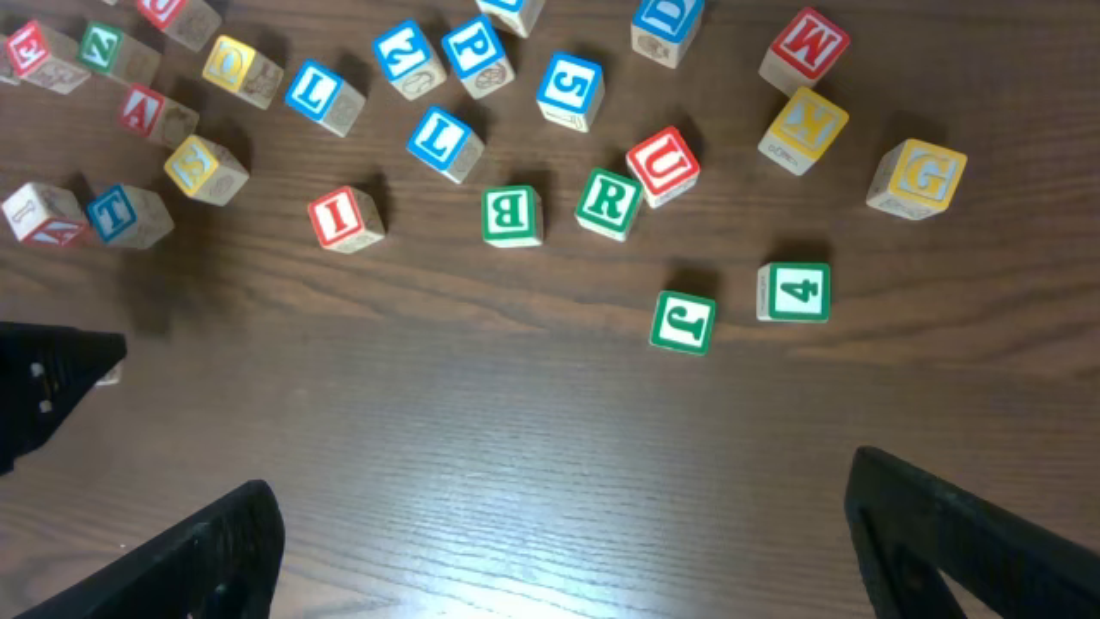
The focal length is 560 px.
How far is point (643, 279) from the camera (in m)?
0.333
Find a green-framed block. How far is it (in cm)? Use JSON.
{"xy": [684, 315], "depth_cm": 29.8}
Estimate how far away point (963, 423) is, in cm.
30.1
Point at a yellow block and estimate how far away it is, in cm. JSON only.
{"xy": [231, 59], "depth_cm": 35.1}
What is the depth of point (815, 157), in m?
0.289
